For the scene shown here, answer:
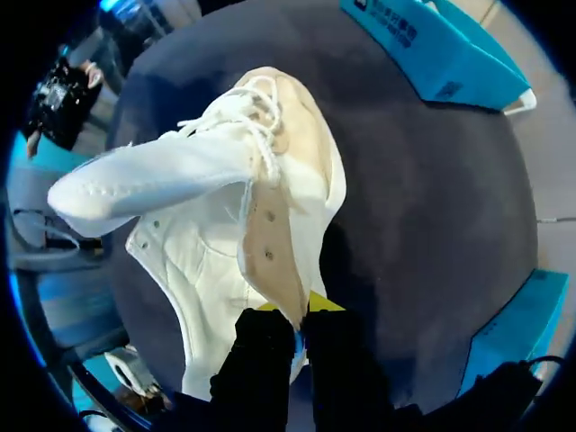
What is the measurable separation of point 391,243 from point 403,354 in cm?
16.7

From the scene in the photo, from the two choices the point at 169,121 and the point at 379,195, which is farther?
the point at 169,121

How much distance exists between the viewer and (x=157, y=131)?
0.744ft

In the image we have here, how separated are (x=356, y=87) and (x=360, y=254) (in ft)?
0.740

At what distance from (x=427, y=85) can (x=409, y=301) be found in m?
0.303

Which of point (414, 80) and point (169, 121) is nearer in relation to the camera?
point (414, 80)

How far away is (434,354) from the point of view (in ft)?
0.603

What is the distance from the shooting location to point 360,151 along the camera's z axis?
0.206 meters

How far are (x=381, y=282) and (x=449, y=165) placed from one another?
0.621ft

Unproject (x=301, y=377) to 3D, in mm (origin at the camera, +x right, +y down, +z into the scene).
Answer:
(0, 212, 193)

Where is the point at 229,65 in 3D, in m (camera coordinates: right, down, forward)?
(-0.122, -0.269, 0.226)

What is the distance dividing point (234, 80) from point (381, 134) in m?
0.233

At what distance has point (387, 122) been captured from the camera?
20.5 cm

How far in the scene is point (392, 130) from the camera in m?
0.204

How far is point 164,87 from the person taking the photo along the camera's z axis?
23.5 cm

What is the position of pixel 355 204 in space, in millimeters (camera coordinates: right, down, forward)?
(61, -19, 203)

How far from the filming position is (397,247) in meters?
0.198

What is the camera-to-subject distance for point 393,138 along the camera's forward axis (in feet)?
0.669

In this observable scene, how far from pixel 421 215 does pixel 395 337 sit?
0.531 feet

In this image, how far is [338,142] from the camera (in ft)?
0.683
